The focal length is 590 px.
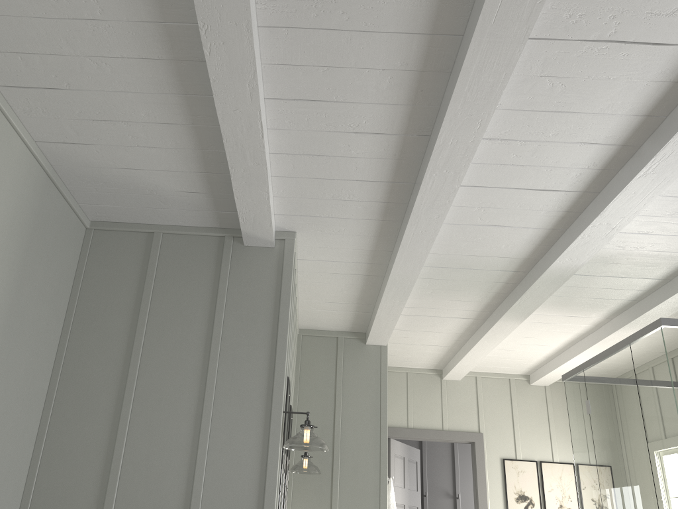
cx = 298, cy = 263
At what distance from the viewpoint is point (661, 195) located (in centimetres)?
270

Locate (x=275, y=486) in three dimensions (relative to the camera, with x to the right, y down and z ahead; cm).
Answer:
(-11, 104, 273)

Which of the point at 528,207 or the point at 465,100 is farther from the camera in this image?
the point at 528,207

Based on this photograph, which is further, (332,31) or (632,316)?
(632,316)

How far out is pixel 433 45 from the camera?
196 cm

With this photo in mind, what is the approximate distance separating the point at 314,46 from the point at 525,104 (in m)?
0.83

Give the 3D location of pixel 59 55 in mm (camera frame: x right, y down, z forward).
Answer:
(-863, -755, 2122)

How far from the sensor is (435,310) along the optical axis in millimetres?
4276

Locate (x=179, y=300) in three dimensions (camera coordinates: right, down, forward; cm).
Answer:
(-64, 20, 313)

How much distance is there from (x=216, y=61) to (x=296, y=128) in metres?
0.54

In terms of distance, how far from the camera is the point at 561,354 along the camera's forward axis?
5.03m

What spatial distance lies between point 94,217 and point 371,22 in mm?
2009

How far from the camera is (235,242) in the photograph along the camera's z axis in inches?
129

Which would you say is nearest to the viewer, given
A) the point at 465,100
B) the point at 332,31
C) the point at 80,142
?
the point at 332,31

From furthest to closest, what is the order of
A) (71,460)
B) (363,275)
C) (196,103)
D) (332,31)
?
(363,275) > (71,460) > (196,103) > (332,31)

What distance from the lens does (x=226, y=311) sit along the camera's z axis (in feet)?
10.2

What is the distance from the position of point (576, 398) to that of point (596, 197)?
169cm

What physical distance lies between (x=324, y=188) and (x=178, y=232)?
0.94m

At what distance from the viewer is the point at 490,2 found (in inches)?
66.2

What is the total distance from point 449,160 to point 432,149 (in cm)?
9

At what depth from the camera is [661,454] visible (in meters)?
2.89

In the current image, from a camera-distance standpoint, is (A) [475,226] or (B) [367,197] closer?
(B) [367,197]

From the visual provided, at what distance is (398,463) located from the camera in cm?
563
